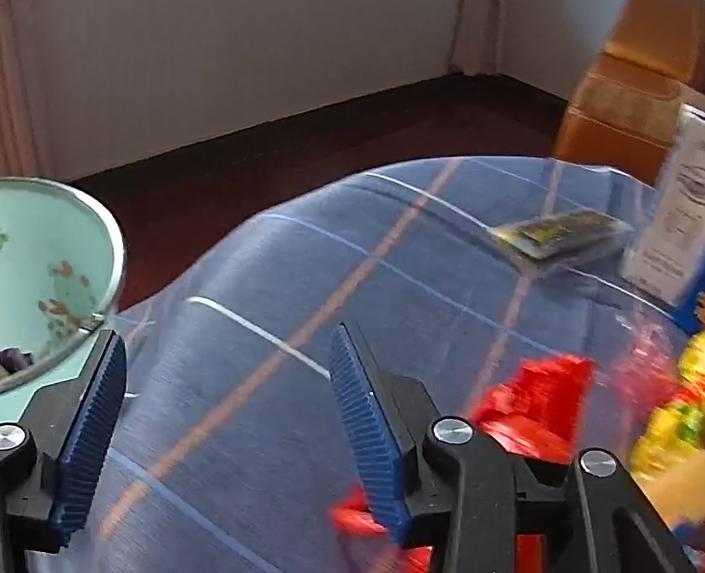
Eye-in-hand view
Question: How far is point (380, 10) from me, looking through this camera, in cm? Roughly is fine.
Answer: 177 cm

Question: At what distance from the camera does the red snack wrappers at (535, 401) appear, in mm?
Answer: 195 mm

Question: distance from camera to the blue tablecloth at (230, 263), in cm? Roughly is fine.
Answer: 29 cm

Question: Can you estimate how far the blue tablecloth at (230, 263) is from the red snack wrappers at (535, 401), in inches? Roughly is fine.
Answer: 7 in

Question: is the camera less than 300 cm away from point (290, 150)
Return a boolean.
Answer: true

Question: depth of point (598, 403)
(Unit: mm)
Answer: 259 mm

